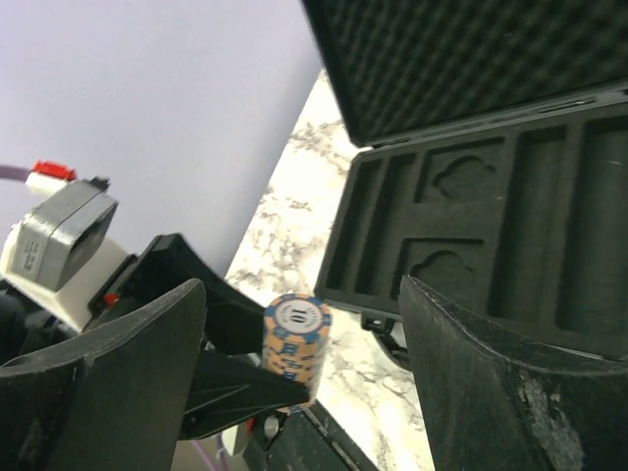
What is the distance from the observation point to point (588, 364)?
0.065 m

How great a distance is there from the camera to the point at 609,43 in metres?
0.307

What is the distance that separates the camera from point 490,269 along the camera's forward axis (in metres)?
0.330

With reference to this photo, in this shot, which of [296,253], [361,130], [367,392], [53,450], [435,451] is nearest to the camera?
[53,450]

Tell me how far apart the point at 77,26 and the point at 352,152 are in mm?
474

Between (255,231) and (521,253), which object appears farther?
(255,231)

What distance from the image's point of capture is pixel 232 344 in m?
0.277

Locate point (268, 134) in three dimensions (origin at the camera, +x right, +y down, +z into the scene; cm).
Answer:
(-10.2, -21.8, 80.9)

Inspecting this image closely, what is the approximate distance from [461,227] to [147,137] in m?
0.574

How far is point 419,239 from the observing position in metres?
0.402

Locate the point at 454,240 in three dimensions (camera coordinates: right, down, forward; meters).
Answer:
(0.134, 0.002, 0.373)

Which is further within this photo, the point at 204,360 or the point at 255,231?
the point at 255,231

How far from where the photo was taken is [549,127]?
1.106 ft

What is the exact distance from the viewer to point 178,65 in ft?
2.237

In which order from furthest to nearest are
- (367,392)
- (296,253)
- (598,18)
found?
1. (296,253)
2. (367,392)
3. (598,18)

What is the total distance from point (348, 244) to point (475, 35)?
0.267 m

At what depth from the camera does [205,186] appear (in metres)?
0.769

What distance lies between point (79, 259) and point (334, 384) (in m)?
0.381

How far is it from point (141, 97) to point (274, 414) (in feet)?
1.862

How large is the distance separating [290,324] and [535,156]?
285 millimetres

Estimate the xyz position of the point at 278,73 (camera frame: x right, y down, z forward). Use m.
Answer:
(-0.080, -0.338, 0.783)

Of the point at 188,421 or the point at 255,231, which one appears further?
the point at 255,231

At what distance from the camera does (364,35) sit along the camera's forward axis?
458 mm
